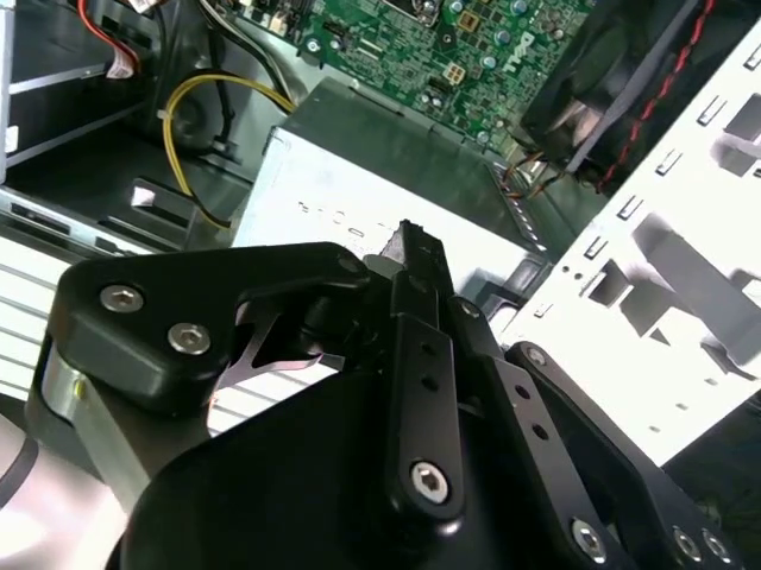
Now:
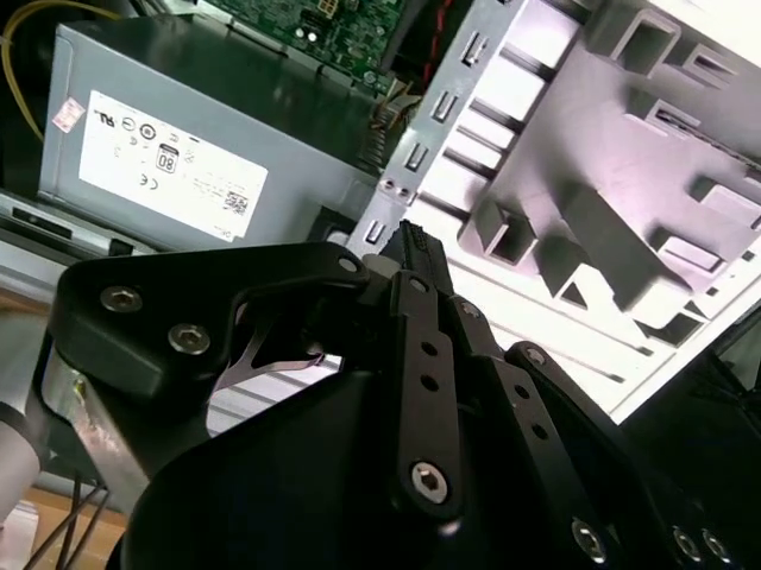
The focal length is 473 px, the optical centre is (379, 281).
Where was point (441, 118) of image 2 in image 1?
[625, 216]
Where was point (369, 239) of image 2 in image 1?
[536, 314]
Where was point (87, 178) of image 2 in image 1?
hidden
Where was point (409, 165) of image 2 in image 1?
[587, 254]
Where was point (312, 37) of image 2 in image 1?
[436, 102]
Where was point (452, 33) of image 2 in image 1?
[641, 143]
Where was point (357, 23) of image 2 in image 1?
[476, 88]
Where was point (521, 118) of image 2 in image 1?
hidden
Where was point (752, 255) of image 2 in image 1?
out of view
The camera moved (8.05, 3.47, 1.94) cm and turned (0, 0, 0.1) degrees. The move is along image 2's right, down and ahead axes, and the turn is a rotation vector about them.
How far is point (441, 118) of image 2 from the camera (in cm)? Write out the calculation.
In image 1: (625, 216)
Lens distortion: small
Corrected for the turn = (625, 216) rotated by (0, 0, -0.1) degrees = (625, 216)
Parallax in x = 625 - 441 = 184 px
Pixels from centre = 625 - 379 = 246 px
Depth = (focal length · move right - pixels from centre · move ahead) / parallax = (473 · 8.05 - 246 · 1.94) / 184 = (3807.65 - 477.24) / 184 = 3330.41 / 184 = 18.1 cm
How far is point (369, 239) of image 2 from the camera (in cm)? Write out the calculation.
In image 1: (536, 314)
Lens distortion: small
Corrected for the turn = (536, 314) rotated by (0, 0, -0.1) degrees = (536, 314)
Parallax in x = 536 - 369 = 167 px
Pixels from centre = 536 - 379 = 157 px
Depth = (focal length · move right - pixels from centre · move ahead) / parallax = (473 · 8.05 - 157 · 1.94) / 167 = (3807.65 - 304.58) / 167 = 3503.07 / 167 = 21.0 cm
